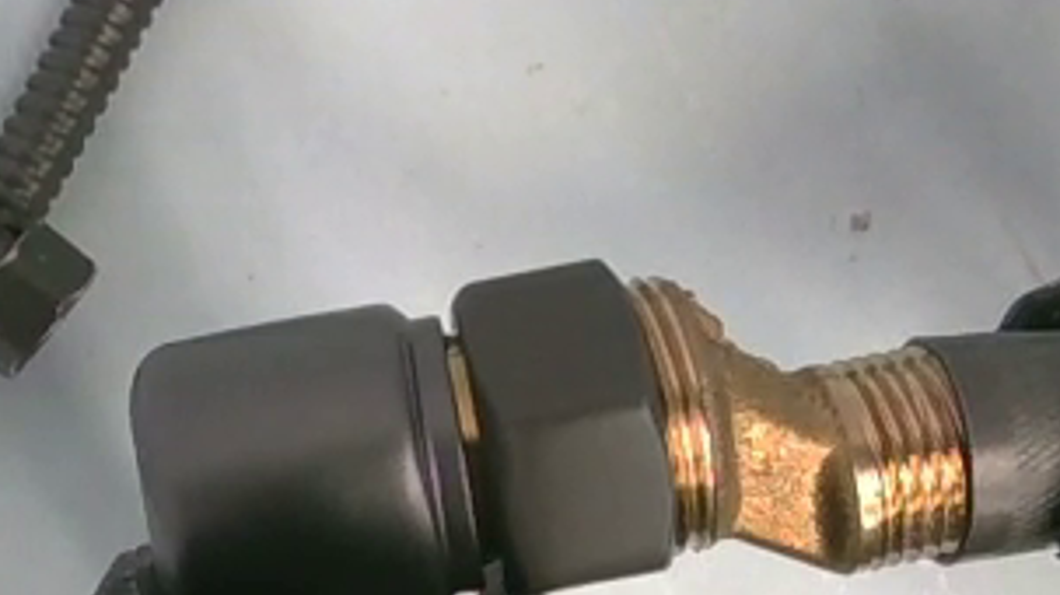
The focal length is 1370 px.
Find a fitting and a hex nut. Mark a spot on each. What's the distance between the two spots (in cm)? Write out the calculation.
Fitting: pixel (830, 467), depth ≈ 12.0 cm
Hex nut: pixel (575, 502), depth ≈ 11.4 cm
Gap in the image plane ≈ 2.3 cm
Depth gap = 12.0 - 11.4 = 0.6 cm
Total distance = √(gap in the image plane² + depth gap²) = √(2.3² + 0.6²) = 2.4 cm
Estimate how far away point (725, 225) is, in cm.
25.2
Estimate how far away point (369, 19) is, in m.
0.241
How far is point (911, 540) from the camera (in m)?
0.123
